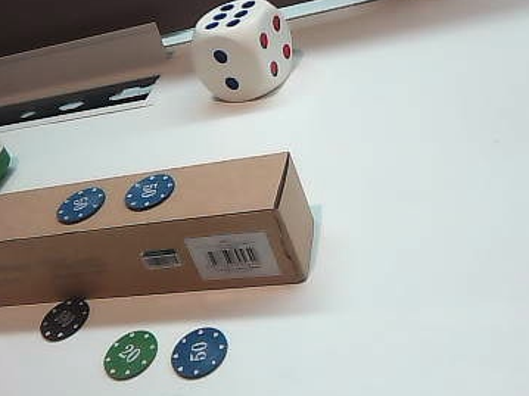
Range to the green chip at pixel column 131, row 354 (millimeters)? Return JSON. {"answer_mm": 460}
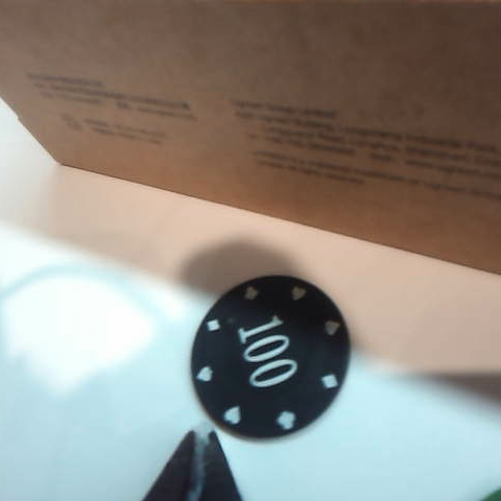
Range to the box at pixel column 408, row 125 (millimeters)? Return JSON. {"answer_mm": 82}
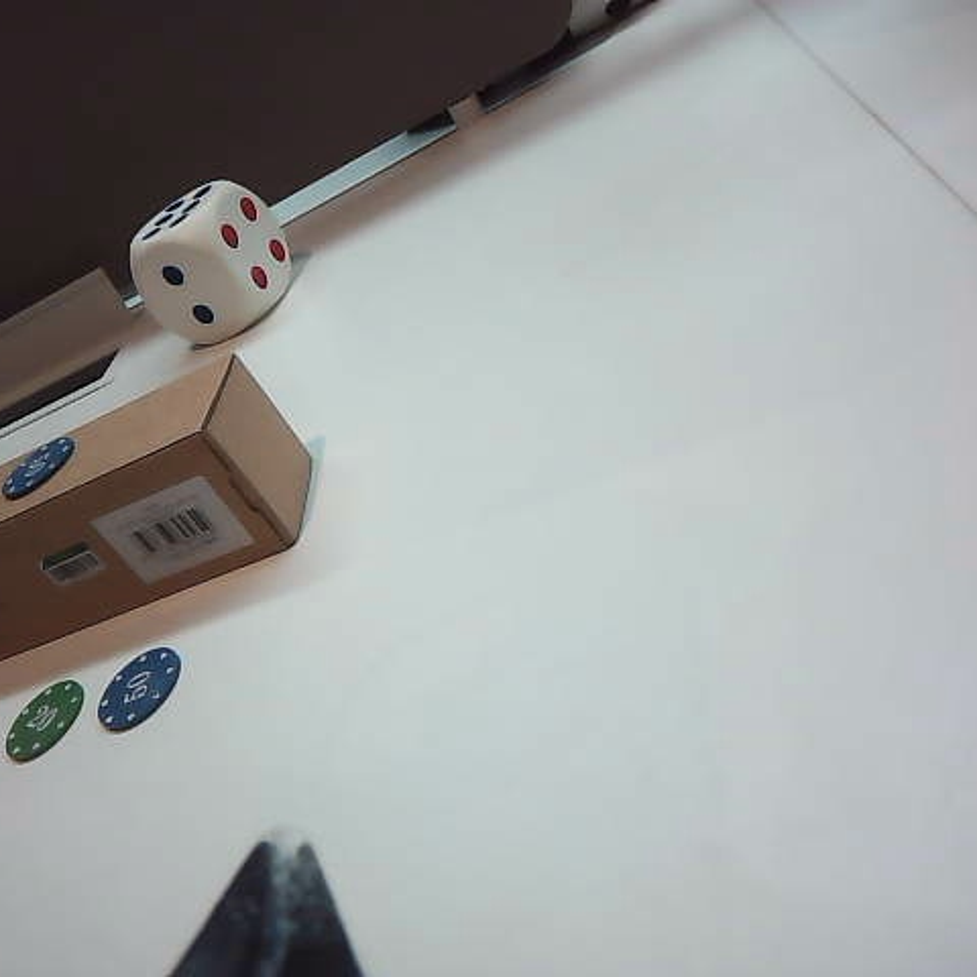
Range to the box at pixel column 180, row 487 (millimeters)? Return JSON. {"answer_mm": 382}
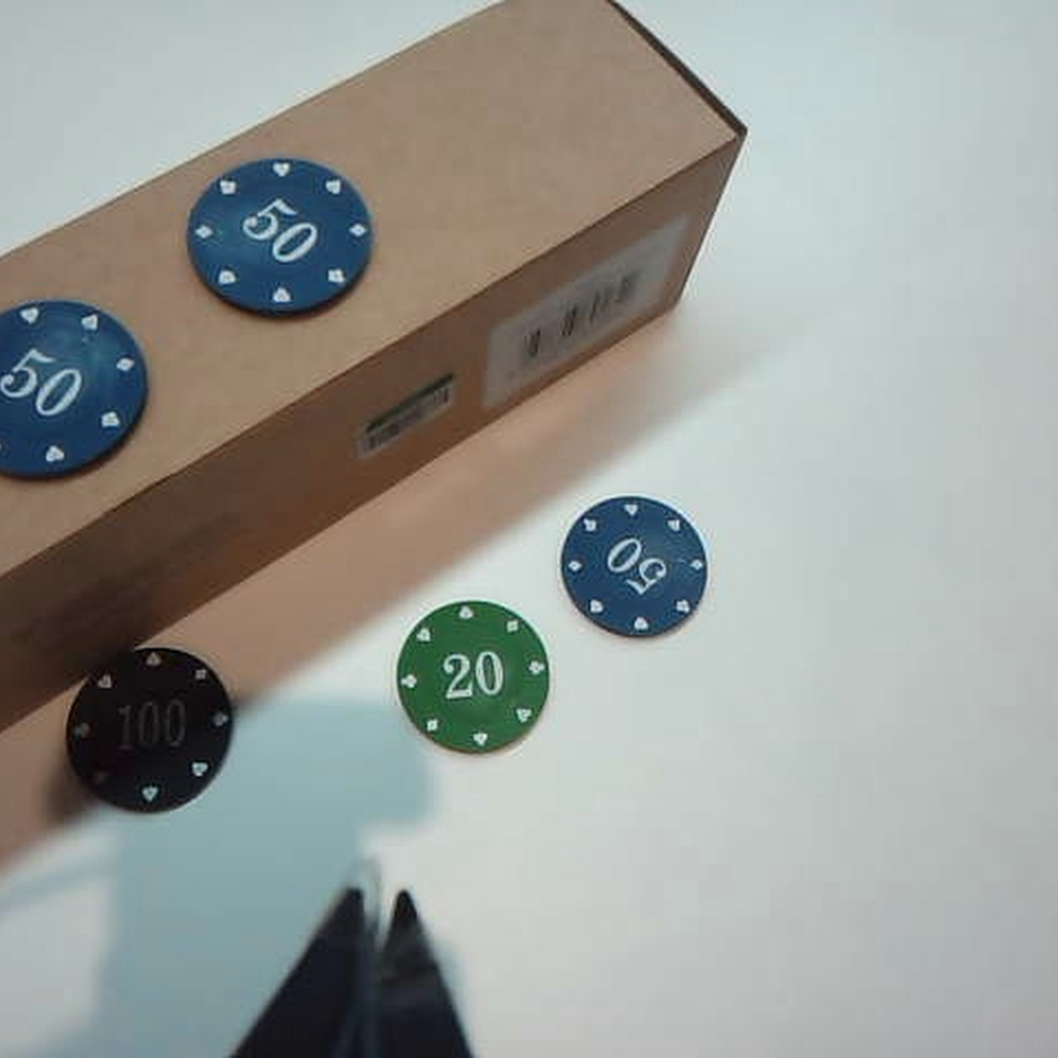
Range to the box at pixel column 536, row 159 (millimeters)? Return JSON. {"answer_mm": 227}
